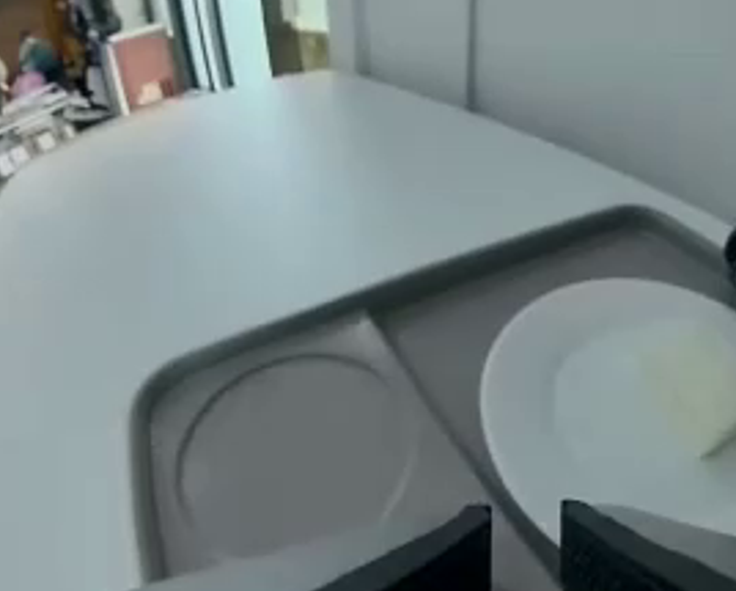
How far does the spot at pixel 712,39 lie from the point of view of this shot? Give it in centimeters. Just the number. 28.5
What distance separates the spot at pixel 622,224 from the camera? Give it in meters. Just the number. 0.246
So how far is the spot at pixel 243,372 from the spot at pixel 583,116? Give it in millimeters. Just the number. 497
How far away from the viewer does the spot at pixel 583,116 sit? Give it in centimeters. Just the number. 45.8
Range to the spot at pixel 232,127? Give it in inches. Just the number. 22.0
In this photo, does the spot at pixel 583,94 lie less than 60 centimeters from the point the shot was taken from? Yep.
